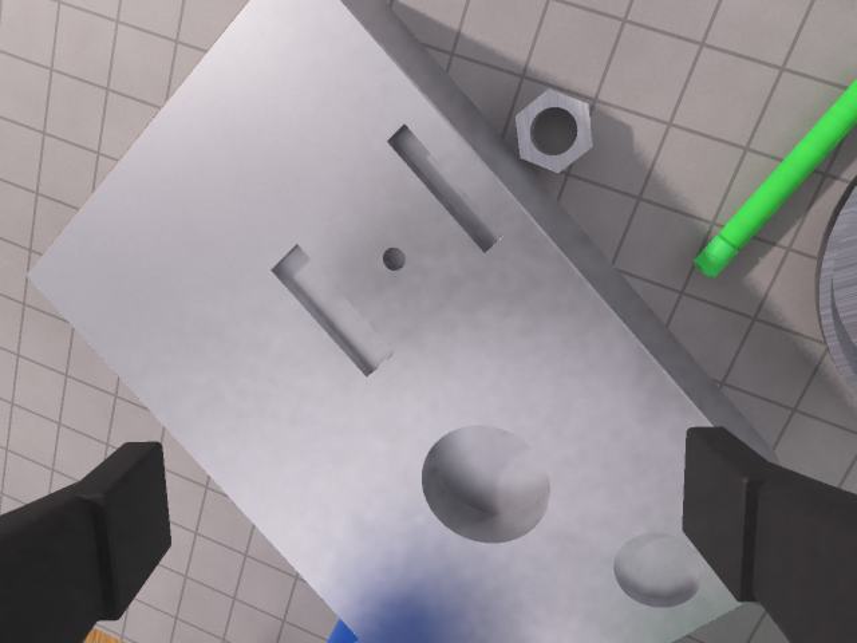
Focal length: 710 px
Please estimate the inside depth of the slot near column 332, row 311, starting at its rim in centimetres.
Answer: 0.3
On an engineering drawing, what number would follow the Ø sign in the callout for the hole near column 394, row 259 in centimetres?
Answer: 0.5
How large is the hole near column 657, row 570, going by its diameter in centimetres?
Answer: 2.0
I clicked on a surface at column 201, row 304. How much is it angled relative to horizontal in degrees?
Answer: 0
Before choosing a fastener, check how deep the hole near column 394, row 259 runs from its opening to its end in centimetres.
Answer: 0.5
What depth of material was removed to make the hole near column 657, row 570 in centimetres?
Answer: 0.4
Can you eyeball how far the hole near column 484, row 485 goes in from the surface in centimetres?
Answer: 1.4
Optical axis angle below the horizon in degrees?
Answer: 69
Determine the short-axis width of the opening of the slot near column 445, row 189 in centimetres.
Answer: 0.6
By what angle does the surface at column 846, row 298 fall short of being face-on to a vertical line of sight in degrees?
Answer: 0
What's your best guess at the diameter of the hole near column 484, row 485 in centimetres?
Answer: 3.1
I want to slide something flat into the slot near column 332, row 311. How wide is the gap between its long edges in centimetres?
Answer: 1.0
